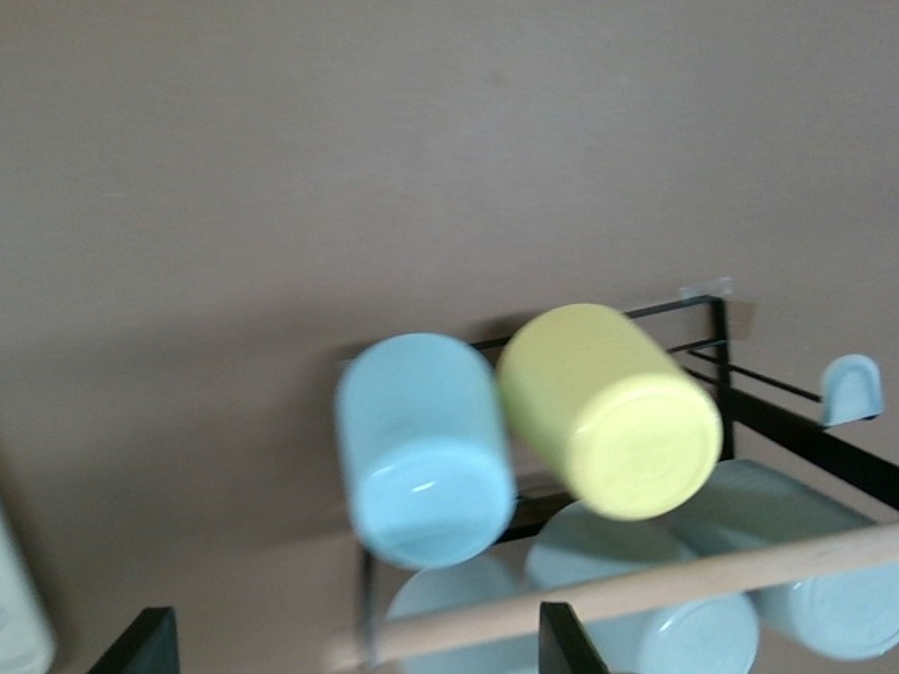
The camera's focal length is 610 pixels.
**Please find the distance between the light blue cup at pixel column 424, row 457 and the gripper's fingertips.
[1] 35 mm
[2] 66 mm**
2

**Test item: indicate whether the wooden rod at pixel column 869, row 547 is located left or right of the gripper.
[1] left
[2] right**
2

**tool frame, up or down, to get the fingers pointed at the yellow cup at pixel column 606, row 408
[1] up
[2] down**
1

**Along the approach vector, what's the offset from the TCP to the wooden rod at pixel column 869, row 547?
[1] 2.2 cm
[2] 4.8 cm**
2

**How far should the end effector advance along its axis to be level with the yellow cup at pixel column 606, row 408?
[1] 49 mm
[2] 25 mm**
1

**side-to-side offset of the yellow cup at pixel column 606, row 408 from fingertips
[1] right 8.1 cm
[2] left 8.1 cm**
1

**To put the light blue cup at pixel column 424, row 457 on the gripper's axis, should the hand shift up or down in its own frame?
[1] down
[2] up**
2

